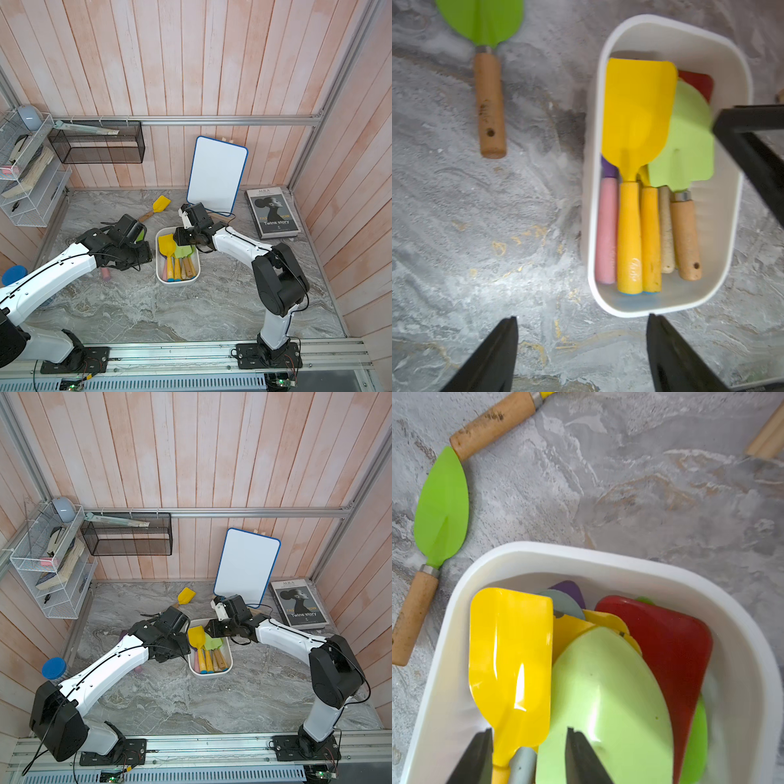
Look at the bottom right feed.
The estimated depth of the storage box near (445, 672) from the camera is 6.0 in.
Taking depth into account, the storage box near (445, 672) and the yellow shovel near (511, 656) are 1.8 in apart.
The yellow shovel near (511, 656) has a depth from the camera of 6.0 in.
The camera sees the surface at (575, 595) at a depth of 7.2 in.
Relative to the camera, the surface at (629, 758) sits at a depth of 5.3 in.
